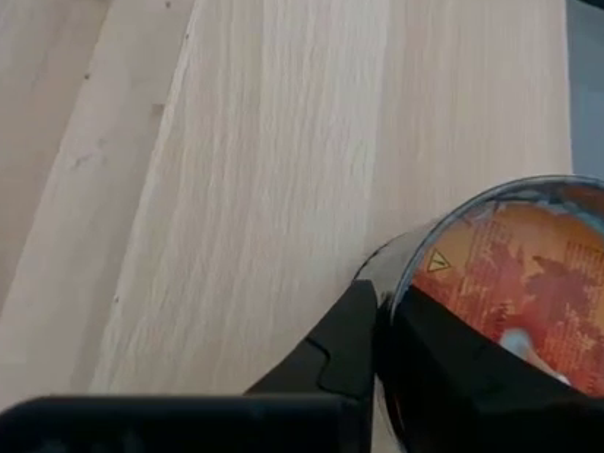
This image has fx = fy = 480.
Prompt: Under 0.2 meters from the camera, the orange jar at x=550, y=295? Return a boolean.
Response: true

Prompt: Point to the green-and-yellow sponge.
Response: The camera can't see the green-and-yellow sponge from here.

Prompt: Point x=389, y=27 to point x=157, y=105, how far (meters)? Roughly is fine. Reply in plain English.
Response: Straight line: 0.19 meters.

